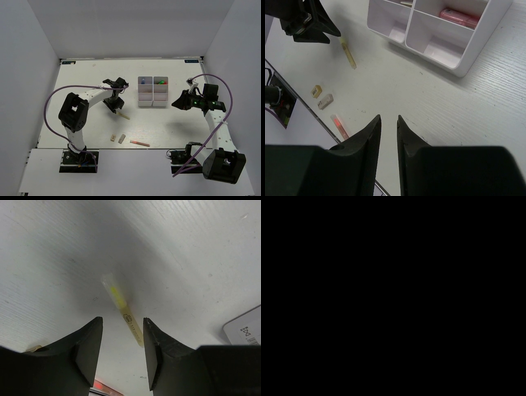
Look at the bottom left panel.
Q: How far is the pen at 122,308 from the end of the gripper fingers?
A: 2.8 cm.
